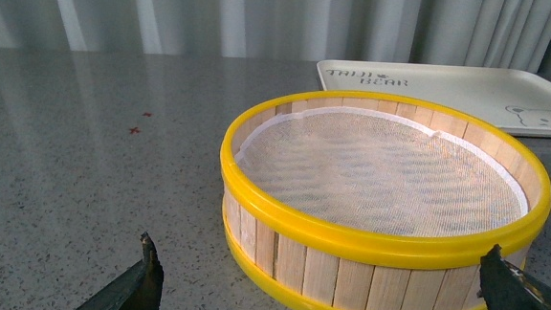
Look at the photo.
The lateral correction needed for the yellow-rimmed wooden steamer basket at pixel (x=367, y=281) is to the right.
Depth-wise, along the approach, the yellow-rimmed wooden steamer basket at pixel (x=367, y=281) lies in front of the fingers by 6 cm.
On the wrist cam picture, the yellow-rimmed wooden steamer basket at pixel (x=367, y=281) is away from where the fingers aim, vertically, by 7 cm down.
